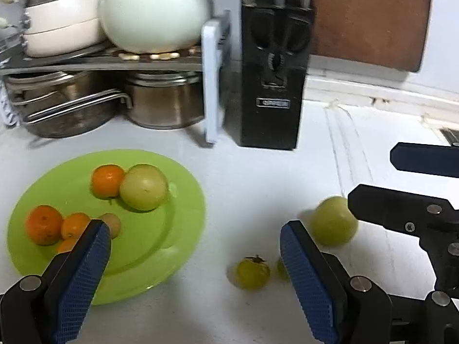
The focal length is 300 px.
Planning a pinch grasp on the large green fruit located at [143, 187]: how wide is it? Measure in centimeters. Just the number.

4.7

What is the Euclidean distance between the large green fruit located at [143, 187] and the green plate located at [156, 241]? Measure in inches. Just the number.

2.2

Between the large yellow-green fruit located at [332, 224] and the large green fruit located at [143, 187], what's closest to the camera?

large yellow-green fruit

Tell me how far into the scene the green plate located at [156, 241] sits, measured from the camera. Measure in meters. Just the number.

0.281

